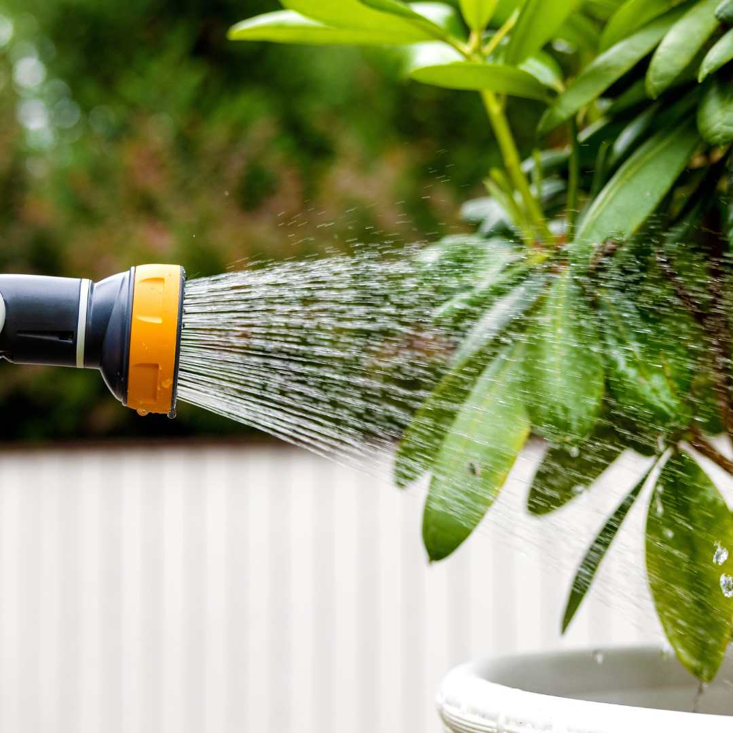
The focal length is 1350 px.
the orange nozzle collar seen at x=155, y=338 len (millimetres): 56
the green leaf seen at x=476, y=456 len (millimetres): 99
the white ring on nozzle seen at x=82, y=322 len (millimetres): 34
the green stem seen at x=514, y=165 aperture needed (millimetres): 7
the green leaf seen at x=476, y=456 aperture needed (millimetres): 30
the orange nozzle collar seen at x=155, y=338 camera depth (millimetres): 512
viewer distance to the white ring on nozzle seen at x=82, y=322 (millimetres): 517
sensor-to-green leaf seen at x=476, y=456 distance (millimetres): 571
